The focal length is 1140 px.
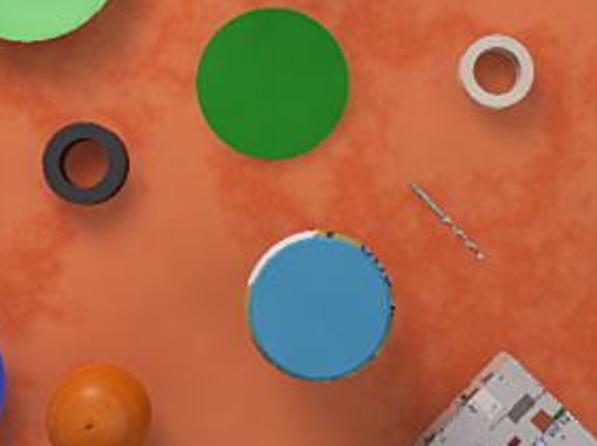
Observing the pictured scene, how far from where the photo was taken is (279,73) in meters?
0.749

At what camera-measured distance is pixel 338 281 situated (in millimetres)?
605

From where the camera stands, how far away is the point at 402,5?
75.3 centimetres

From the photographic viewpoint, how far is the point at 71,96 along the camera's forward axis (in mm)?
754

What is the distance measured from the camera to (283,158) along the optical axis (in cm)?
74.9
